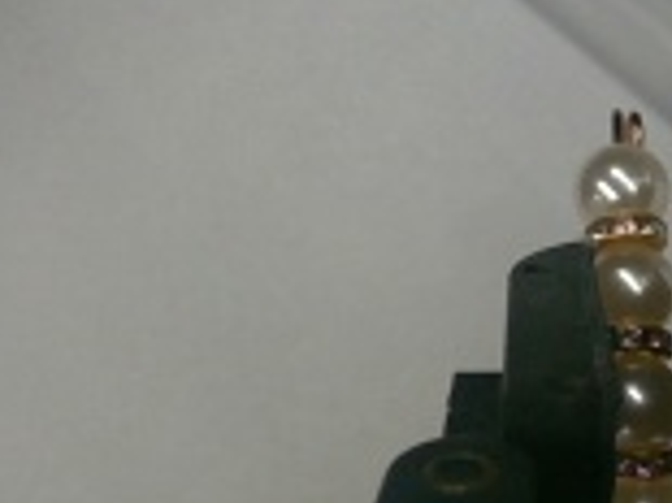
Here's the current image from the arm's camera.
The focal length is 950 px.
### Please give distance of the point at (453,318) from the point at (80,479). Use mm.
80

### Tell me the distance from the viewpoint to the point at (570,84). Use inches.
6.3

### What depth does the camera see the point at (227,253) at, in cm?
18.7

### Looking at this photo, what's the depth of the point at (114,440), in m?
0.191

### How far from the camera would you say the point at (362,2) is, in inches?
7.2

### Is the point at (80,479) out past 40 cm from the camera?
No.

